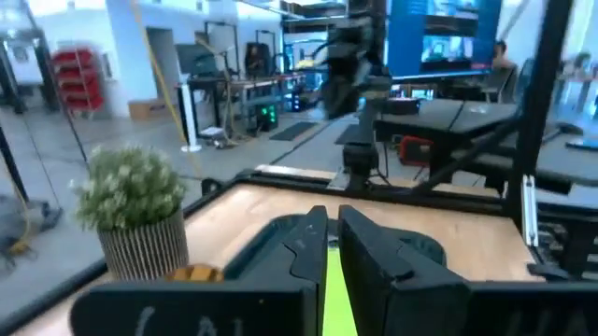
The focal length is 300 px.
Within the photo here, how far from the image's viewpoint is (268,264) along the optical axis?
64 mm

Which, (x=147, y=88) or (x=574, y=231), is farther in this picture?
(x=147, y=88)

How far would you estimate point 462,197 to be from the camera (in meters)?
0.82

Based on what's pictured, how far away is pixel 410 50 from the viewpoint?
111.7 cm

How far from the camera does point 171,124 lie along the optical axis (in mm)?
5482

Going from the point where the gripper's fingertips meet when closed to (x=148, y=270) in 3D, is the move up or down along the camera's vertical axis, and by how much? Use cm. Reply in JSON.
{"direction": "down", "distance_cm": 14.8}

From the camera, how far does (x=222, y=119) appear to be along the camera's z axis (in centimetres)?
533.4

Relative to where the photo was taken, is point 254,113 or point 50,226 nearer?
point 50,226

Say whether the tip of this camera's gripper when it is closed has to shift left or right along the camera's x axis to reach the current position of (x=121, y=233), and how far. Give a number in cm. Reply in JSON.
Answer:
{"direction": "left", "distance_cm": 29.0}

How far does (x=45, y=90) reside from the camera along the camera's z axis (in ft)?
14.53

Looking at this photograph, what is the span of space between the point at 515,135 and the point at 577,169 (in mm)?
306

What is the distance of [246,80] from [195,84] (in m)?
0.93

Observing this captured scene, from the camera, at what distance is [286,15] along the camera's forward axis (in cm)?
546.8

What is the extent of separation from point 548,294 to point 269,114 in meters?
5.75

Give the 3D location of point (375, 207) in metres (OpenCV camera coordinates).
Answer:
(0.196, 0.097, 0.807)

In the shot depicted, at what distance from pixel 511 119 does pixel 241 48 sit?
5408mm

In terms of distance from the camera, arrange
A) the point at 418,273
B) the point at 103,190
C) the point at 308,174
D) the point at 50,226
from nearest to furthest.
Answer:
the point at 418,273
the point at 103,190
the point at 308,174
the point at 50,226

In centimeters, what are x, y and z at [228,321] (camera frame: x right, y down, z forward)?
(-0.9, 1.8, 3.6)

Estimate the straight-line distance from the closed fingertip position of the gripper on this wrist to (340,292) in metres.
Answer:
0.42

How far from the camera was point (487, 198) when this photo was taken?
80.4 cm

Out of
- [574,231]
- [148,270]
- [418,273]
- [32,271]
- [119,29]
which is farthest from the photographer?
[119,29]

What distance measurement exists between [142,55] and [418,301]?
20.477ft

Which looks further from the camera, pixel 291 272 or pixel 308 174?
pixel 308 174

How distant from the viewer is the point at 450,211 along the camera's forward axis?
778 mm

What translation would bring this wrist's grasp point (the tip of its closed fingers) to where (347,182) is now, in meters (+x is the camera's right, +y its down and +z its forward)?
(0.127, 0.014, 0.799)

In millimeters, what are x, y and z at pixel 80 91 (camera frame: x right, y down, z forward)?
(-3663, -1336, 4961)

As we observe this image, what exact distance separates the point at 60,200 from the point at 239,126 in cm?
307.1
